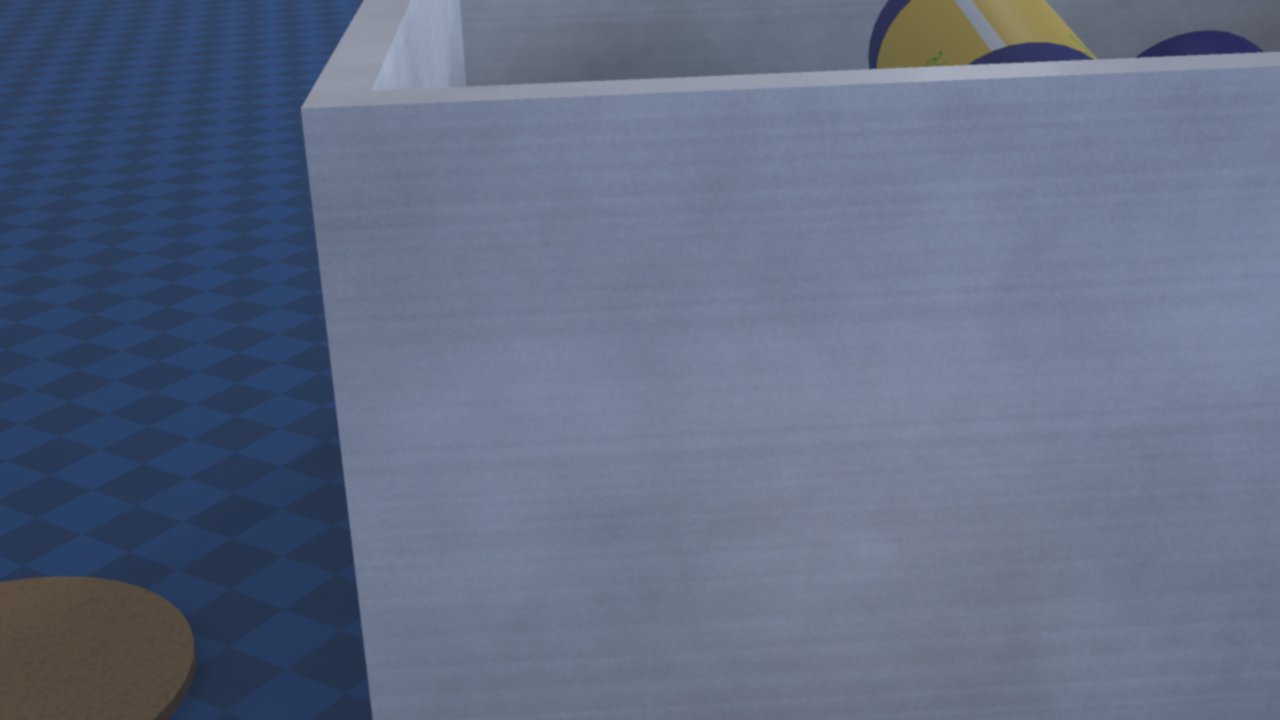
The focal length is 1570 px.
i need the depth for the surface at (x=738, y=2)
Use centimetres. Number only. 56.2
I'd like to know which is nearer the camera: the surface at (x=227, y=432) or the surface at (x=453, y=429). surface at (x=453, y=429)
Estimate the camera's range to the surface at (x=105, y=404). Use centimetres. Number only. 57.7
